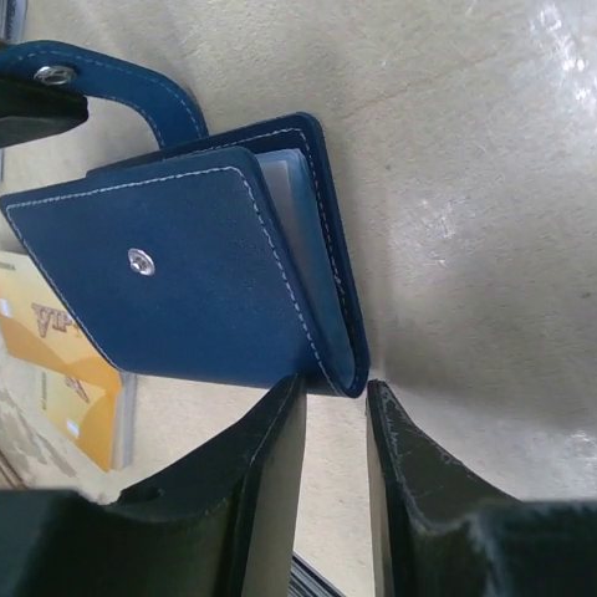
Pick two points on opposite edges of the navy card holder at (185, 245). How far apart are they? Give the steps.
Actual size ≈ 8.6 cm
Opposite edges: (162, 376), (192, 99)
Apparent size = sqrt((192 - 162)^2 + (376 - 99)^2) = 279 px
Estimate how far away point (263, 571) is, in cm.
7.9
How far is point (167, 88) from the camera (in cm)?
14.8
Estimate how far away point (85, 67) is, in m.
0.133
